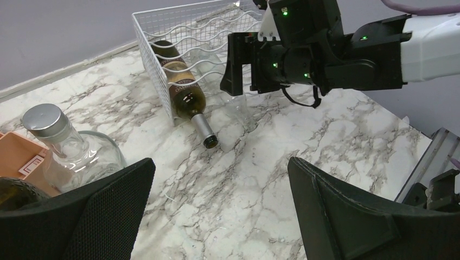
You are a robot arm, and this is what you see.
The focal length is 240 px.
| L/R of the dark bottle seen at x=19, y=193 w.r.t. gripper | left |
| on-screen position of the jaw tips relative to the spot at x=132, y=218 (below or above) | above |
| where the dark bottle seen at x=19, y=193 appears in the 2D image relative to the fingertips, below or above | below |
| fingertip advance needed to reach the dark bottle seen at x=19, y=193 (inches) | 0.7 |
